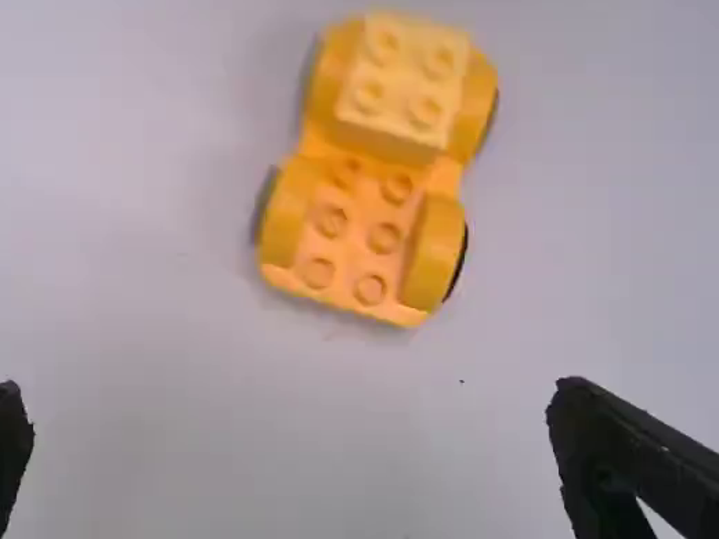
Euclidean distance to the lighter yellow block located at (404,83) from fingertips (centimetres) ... 10
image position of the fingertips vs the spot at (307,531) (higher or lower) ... higher
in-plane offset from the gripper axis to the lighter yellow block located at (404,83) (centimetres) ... 3 right; 4 up
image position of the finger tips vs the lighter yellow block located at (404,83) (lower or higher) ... lower
